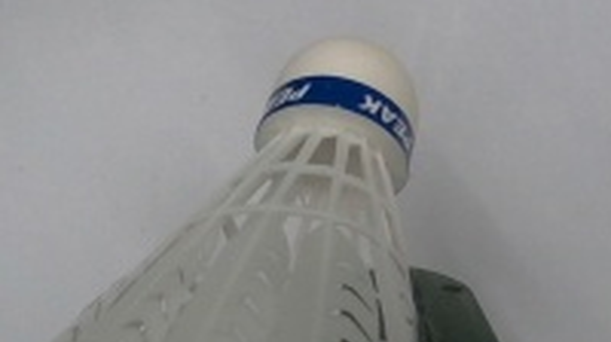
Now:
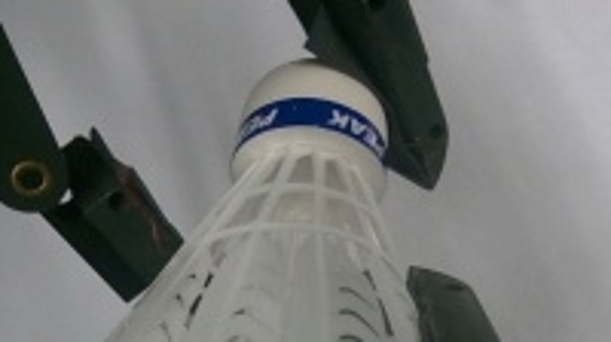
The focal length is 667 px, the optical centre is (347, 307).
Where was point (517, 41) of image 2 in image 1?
out of view
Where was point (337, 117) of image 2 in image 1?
moved
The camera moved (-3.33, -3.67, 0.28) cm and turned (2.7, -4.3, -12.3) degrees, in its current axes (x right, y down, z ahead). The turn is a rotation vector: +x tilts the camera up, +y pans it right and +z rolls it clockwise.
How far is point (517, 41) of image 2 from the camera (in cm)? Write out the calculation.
In image 1: out of view, so can't triangulate
Depth by eye ~ 20.7 cm
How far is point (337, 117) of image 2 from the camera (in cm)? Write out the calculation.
In image 1: it moved, so can't triangulate
Depth by eye ~ 8.7 cm
